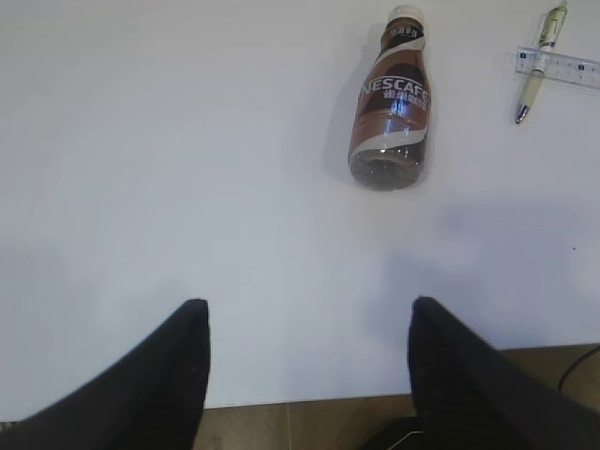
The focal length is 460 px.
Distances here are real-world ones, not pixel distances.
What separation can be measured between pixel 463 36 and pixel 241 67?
21.0 cm

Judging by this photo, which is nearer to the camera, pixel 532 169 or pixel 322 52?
pixel 532 169

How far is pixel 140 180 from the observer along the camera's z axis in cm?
38.9

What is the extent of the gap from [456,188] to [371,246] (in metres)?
0.086

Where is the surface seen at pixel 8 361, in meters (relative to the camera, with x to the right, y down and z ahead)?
(-0.212, 0.111, 0.338)

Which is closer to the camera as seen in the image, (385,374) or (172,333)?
(172,333)

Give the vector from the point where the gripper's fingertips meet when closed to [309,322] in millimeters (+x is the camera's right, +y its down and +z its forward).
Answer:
(4, 52, 220)

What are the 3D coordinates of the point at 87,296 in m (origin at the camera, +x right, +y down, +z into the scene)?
(-0.162, 0.066, 0.354)

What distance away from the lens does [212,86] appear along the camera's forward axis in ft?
1.388

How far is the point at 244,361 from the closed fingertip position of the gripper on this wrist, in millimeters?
230

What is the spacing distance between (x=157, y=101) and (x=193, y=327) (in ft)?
1.164

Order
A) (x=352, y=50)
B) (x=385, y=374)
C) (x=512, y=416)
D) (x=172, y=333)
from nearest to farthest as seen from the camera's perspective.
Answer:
(x=512, y=416)
(x=172, y=333)
(x=385, y=374)
(x=352, y=50)

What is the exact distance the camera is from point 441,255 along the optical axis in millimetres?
356

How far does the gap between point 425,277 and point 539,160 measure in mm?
142

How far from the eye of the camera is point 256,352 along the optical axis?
334 millimetres

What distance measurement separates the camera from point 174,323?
4.01 inches

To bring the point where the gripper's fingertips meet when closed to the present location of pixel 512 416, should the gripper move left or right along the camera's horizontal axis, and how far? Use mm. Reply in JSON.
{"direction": "right", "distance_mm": 29}

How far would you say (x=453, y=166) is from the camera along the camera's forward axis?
1.261 ft

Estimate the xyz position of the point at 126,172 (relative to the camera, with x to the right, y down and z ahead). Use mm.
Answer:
(-148, -31, 392)

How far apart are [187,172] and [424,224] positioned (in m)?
0.199

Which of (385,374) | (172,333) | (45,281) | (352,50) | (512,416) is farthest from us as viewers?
(352,50)

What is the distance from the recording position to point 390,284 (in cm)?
34.9

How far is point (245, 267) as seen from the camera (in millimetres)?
358

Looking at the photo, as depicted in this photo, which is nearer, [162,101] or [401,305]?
[401,305]

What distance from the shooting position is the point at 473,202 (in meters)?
0.372

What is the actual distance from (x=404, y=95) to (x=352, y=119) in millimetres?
69

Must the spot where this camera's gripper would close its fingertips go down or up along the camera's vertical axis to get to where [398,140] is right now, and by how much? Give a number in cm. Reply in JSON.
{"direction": "up", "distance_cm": 8.1}
